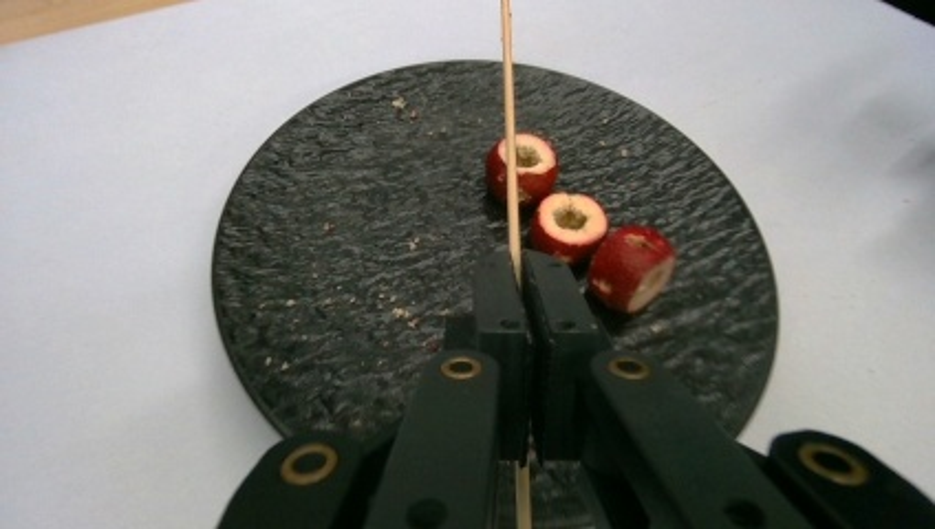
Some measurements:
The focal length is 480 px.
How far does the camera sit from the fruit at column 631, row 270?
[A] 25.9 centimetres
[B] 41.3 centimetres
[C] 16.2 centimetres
[C] 16.2 centimetres

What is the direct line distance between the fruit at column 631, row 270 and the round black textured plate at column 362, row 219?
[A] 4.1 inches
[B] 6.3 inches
[A] 4.1 inches

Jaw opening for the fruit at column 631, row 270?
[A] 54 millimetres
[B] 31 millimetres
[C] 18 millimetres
[B] 31 millimetres

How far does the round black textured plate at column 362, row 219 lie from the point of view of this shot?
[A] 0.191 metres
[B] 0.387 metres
[A] 0.191 metres

